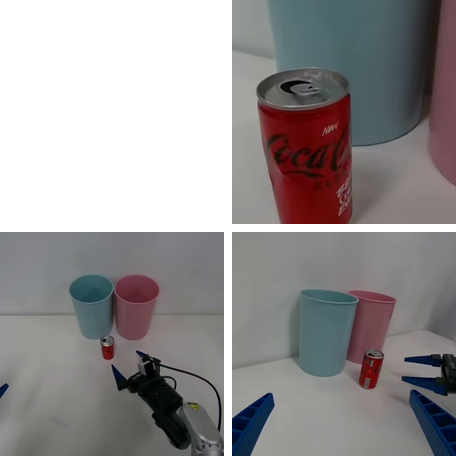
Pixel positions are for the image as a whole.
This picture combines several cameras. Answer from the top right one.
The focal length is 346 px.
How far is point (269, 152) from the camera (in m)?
0.198
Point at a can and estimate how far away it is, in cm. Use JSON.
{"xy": [309, 158], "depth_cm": 18.8}
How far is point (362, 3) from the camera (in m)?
0.250
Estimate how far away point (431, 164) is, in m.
0.296
